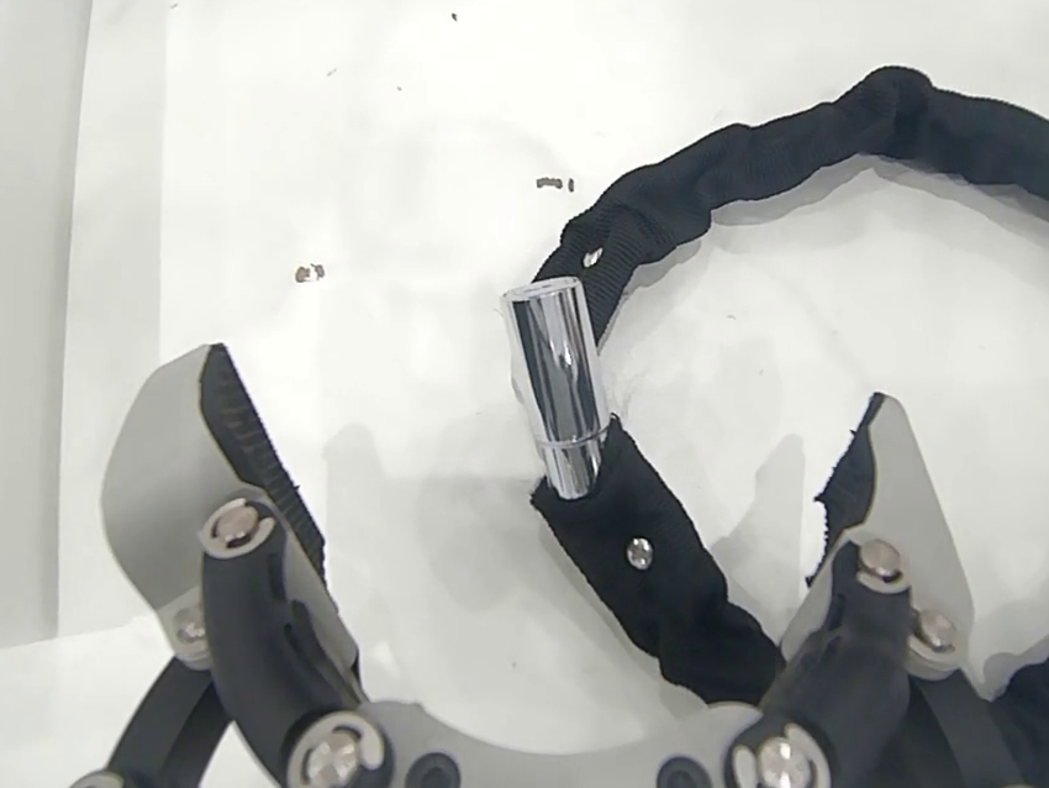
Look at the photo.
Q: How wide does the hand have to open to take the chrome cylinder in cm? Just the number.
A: 1.9
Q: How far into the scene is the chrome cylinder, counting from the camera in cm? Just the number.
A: 12.7
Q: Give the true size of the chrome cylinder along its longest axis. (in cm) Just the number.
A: 5.0
